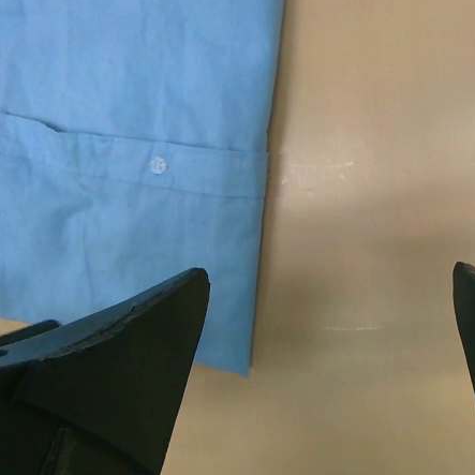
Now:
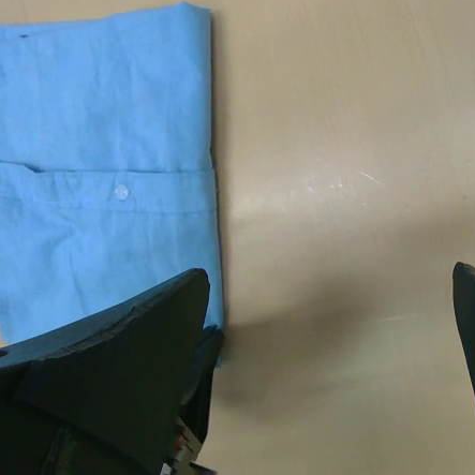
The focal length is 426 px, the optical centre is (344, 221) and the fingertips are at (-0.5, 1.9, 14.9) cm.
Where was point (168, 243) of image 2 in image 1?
[205, 227]
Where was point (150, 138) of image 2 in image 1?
[200, 109]
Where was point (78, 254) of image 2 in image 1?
[95, 229]
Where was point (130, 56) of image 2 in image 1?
[187, 12]
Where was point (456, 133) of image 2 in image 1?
out of view
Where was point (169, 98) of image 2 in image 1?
[229, 66]
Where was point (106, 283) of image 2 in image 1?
[124, 265]
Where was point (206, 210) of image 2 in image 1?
[253, 197]
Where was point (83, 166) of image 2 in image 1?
[114, 131]
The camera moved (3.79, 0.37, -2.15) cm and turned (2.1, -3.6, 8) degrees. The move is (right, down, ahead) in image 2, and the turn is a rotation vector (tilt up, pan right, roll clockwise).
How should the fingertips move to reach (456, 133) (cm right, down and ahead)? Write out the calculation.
In image 1: out of view, so can't triangulate
Depth by eye ≈ 25.9 cm
Right of the camera = (x - centre x) · depth / focal length = (456 - 344) · 25.9 / 426 = 6.8 cm
Down from the camera = (y - centre y) · depth / focal length = (133 - 221) · 25.9 / 426 = -5.4 cm
Offset = (right, down, depth) - fingertips = (6.8, -5.4, 25.9) - (-0.5, 1.9, 14.9) = (7.3, -7.3, 11.0) cm
Would the fingertips close on that exact spot? no
